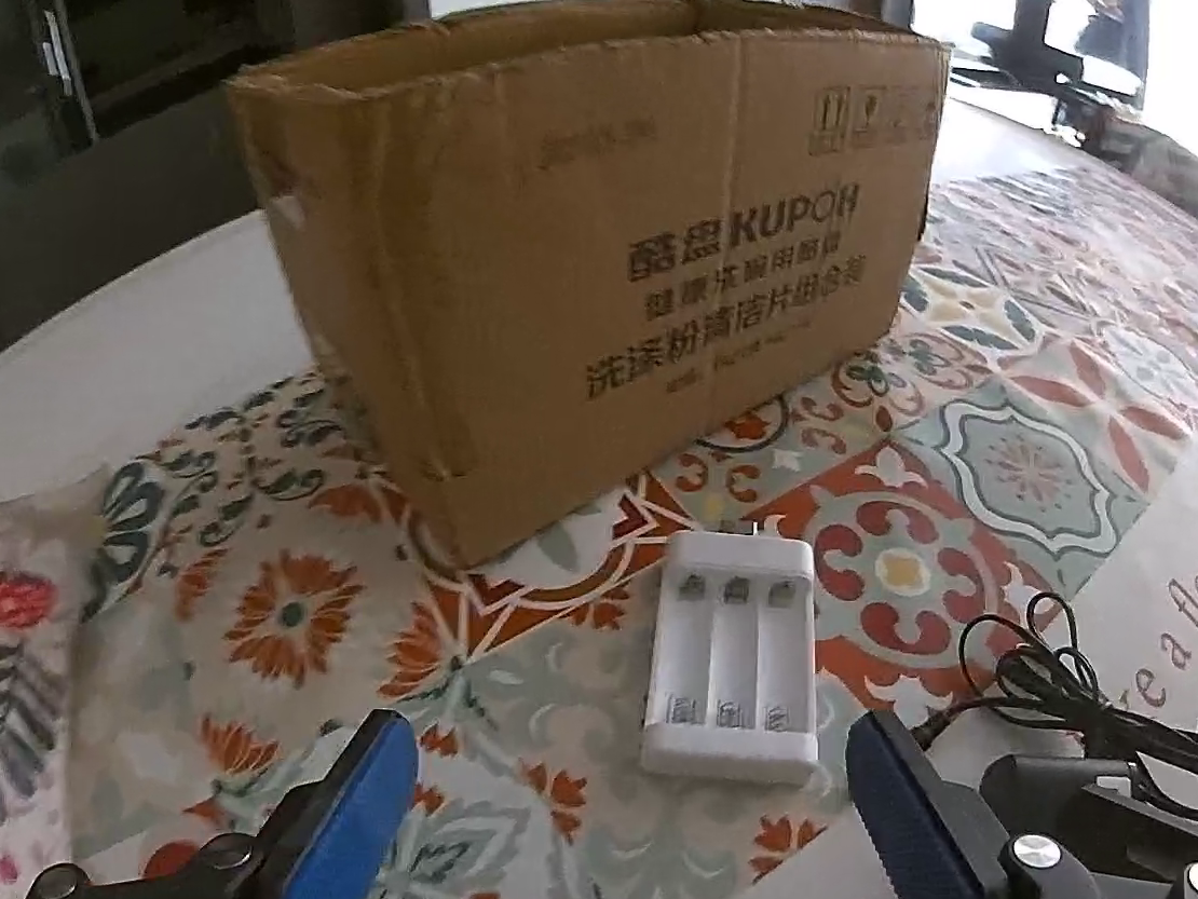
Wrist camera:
Which way should the floral cloth seen at 983,455 be pushed to move it toward the middle of the photo, right or left? Left.
Which side of the image, left or right, is farther from the floral cloth seen at 983,455? Left.
